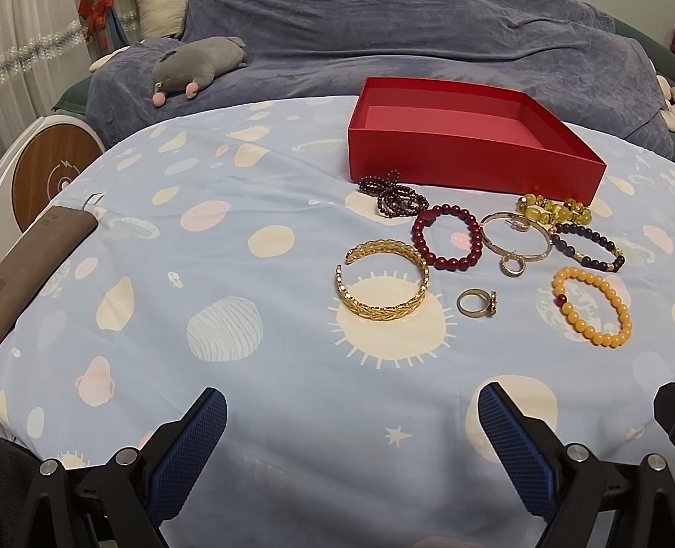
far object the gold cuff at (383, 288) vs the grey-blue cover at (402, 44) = the grey-blue cover
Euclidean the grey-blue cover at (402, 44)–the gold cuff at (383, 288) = 1246 mm
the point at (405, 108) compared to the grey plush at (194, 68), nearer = the point at (405, 108)
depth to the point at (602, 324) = 155 mm
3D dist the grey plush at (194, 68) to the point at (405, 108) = 860 mm
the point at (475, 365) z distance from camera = 150 mm
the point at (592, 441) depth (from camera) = 107 mm
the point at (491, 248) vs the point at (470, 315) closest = the point at (470, 315)
